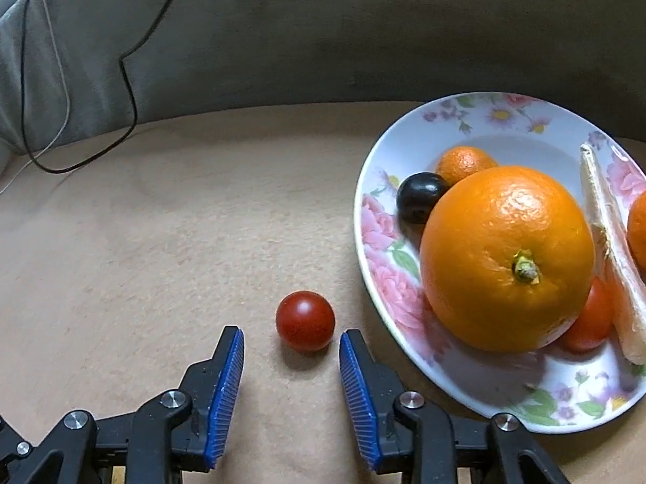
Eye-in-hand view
**If one arm comes in from the left edge of the photo and another from the right, which arm is farther from the orange located at (505,256), left or right?**
left

**For the part of the floral plate located at (556,390) to be kept by the crop, which half of the frame should be trimmed off, right or left?**
left

**Suppose both were swapped for identical balls at the same spots. Which ball would appear tinier, the orange located at (505,256) or the red cherry tomato located at (304,313)?**
the red cherry tomato

**From the camera's view, can you rule out the orange located at (505,256) being to the left of the red cherry tomato located at (304,313)?**
yes

